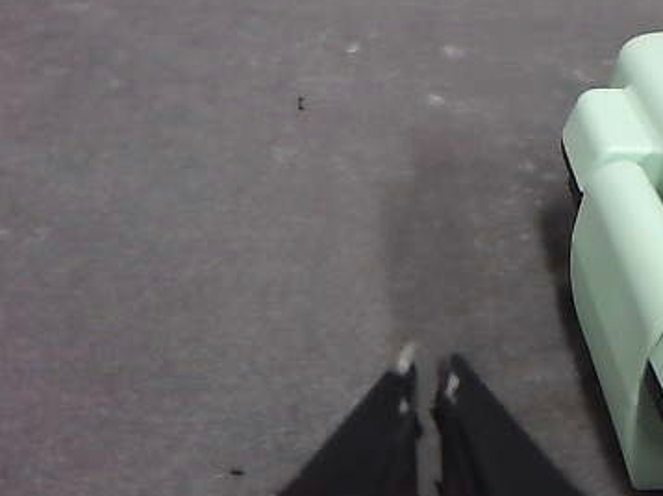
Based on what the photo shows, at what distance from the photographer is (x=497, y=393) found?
28.4 centimetres

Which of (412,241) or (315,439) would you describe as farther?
(412,241)

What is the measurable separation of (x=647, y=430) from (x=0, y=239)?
0.255 m

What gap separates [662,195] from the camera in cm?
26.3

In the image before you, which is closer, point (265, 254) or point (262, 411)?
point (262, 411)

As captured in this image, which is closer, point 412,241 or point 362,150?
point 412,241

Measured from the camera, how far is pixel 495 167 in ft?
1.328

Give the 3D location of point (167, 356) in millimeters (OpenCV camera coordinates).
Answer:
(-55, 36, 299)

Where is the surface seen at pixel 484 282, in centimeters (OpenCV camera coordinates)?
(6.1, 1.4, 33.3)

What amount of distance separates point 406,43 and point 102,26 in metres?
0.189

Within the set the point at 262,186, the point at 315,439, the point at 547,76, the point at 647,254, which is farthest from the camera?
the point at 547,76

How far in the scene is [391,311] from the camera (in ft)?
1.043

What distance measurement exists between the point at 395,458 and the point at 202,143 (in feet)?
1.114

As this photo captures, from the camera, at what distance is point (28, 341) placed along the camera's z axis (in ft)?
1.000

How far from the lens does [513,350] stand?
0.986 ft

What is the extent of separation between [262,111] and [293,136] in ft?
0.101

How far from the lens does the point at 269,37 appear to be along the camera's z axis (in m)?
0.529

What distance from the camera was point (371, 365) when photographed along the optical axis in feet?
0.967

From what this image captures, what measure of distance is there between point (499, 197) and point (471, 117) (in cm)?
8.2

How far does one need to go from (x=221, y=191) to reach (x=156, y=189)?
1.10 inches

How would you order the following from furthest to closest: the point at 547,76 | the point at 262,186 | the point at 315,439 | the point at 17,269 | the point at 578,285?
the point at 547,76, the point at 262,186, the point at 17,269, the point at 578,285, the point at 315,439

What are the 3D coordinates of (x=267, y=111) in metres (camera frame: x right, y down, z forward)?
(-0.034, -0.072, 0.448)

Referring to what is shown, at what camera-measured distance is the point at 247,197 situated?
0.381m
